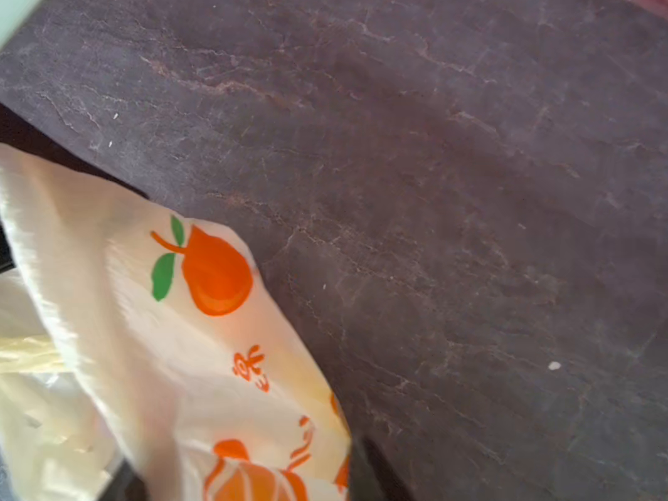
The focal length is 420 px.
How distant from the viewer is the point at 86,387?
0.09 m

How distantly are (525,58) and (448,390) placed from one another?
0.898 feet

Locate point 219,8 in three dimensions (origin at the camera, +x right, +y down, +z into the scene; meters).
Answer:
(-0.121, -0.239, 0.414)

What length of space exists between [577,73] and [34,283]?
0.44 meters

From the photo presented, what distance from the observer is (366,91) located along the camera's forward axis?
15.52 inches

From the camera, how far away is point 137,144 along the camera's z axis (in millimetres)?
382

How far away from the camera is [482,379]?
347 mm

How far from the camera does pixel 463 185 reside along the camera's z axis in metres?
0.38

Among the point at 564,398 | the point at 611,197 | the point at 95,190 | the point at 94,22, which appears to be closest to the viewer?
the point at 95,190

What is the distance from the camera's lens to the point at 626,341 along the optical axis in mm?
355

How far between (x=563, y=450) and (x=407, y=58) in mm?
313

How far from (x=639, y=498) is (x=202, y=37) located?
1.610ft

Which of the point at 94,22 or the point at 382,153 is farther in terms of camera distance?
the point at 94,22

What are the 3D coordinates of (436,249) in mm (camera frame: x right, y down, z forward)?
(78, -2, 366)

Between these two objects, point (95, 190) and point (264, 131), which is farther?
point (264, 131)

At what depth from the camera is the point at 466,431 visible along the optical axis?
0.34 meters

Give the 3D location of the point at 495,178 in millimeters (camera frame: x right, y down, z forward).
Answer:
(126, -57, 378)

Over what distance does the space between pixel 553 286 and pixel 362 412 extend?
169 millimetres

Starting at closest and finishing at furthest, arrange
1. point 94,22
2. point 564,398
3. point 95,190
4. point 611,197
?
point 95,190 → point 564,398 → point 611,197 → point 94,22

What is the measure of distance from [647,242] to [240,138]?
0.33 metres

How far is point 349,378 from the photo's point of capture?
1.130 feet

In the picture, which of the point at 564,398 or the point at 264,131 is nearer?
the point at 564,398

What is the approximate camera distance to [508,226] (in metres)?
0.37
